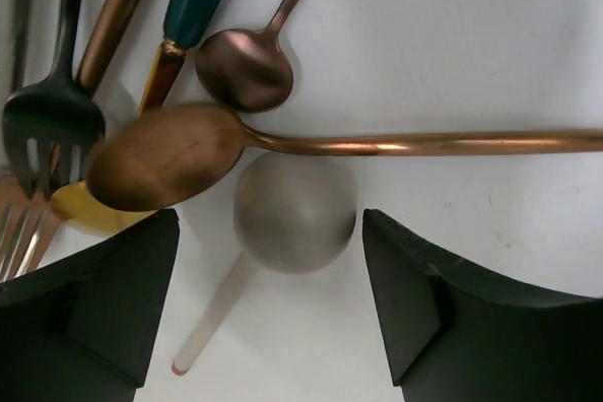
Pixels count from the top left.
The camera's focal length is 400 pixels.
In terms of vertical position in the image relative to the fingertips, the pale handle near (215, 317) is further down.
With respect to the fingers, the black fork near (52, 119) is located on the left.
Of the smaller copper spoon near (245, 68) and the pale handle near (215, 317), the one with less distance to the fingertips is the smaller copper spoon.
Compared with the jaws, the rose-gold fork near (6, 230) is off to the left.
